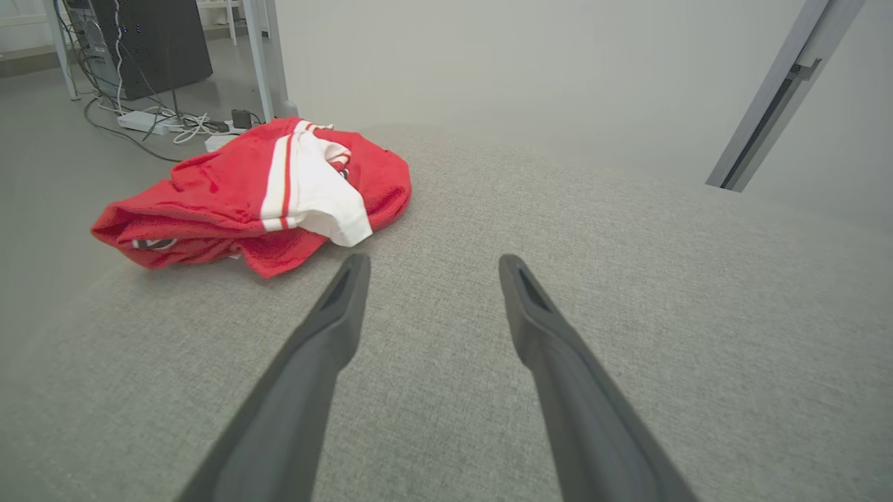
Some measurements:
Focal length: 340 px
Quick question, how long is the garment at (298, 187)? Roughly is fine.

194mm.

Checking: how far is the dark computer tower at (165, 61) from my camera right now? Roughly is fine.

1550mm.

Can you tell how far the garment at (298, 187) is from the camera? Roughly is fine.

219mm.

